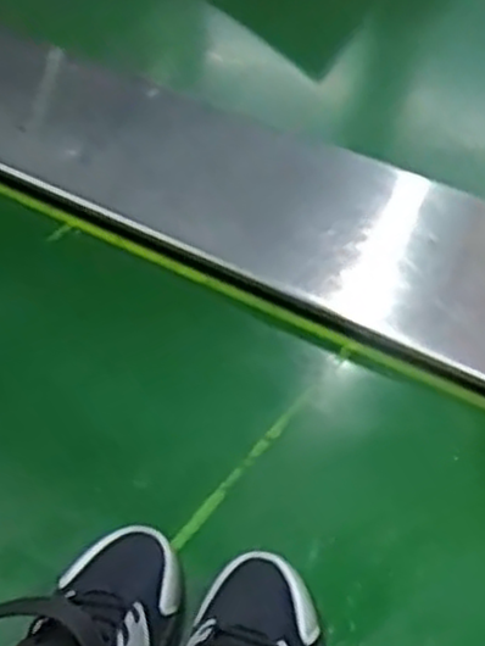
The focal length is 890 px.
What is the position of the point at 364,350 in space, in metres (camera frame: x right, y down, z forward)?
(0.111, 0.025, 0.803)

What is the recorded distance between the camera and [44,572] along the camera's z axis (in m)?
0.655

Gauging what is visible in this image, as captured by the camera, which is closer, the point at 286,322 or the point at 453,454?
the point at 453,454

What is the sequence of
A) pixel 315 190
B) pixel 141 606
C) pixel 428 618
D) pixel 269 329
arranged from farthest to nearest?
pixel 315 190 > pixel 269 329 > pixel 428 618 > pixel 141 606

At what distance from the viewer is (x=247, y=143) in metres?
0.968

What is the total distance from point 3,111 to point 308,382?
62.0 cm

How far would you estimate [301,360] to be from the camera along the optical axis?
78.3 cm

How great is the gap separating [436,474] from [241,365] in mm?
193

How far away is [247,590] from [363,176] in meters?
0.510

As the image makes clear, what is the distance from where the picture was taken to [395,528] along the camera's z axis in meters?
0.679

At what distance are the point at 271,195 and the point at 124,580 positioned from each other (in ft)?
1.695

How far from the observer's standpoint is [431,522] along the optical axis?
0.678 metres

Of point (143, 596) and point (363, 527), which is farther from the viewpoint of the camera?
point (363, 527)

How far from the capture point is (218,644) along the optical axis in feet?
1.741

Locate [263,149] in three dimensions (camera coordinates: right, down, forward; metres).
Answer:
(0.023, -0.184, 0.968)

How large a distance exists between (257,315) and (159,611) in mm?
330

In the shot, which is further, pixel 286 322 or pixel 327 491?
pixel 286 322

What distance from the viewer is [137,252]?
910 millimetres

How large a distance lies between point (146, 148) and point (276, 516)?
461 millimetres

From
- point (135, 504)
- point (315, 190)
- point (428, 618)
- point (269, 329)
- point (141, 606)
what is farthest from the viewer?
point (315, 190)

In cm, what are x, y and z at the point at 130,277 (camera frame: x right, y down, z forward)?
(-11.0, -4.4, 88.1)

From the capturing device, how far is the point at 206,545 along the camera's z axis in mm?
661

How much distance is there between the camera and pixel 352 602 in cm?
63.4
